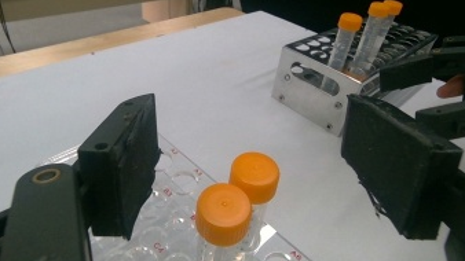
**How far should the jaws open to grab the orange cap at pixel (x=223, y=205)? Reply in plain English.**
To fit around the orange cap at pixel (x=223, y=205), the fingers should spread 2.0 centimeters.

